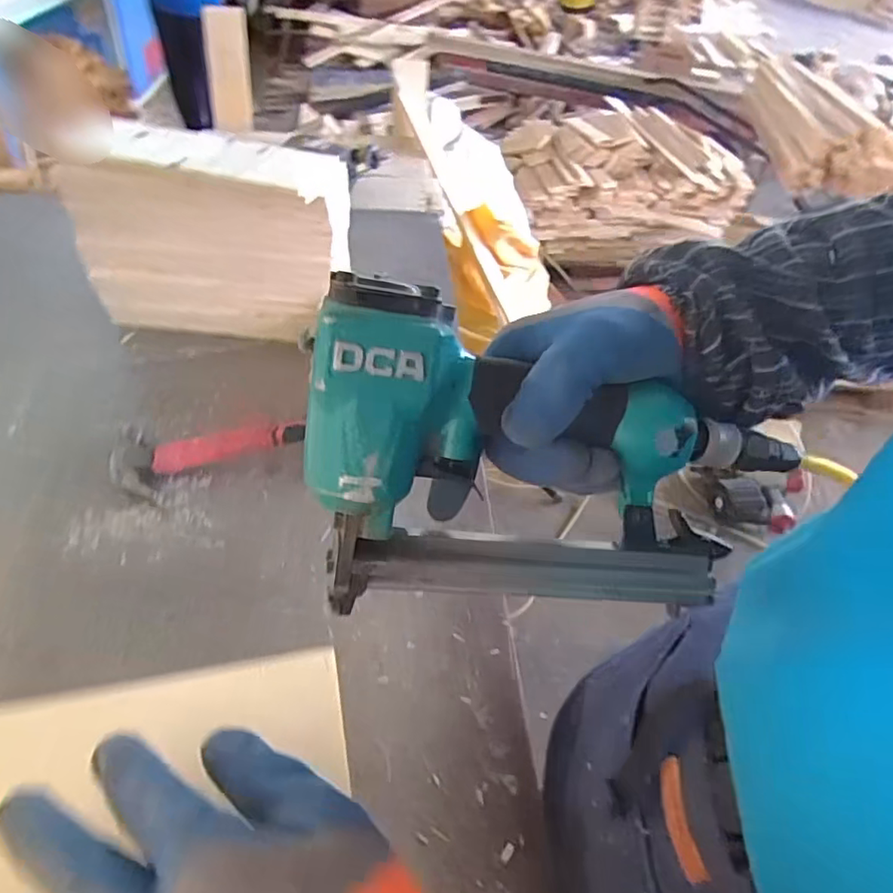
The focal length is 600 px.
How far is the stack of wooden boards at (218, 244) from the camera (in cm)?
86.3
